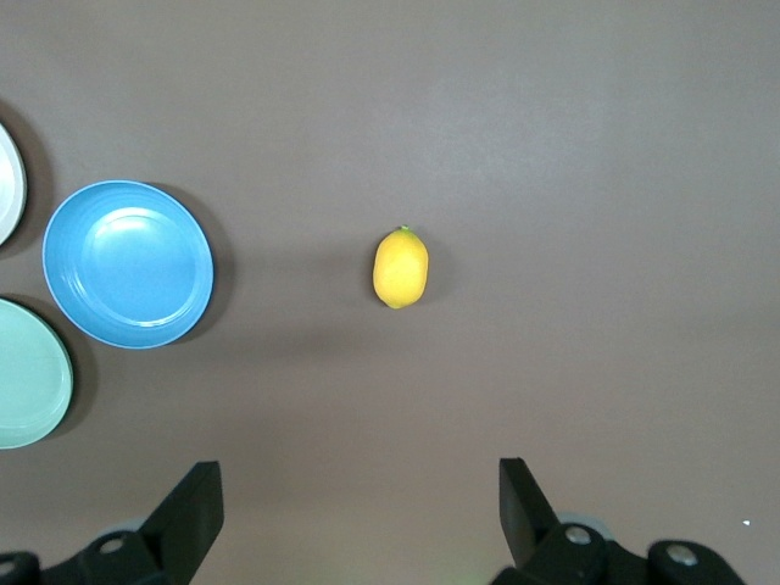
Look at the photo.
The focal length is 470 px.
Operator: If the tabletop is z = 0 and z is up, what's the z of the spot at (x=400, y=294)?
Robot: Its height is 61 mm.
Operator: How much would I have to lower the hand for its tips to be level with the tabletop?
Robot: I'd estimate 418 mm.
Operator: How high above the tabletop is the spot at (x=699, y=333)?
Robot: Its height is 0 mm.
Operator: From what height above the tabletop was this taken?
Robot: The camera is at 566 mm.
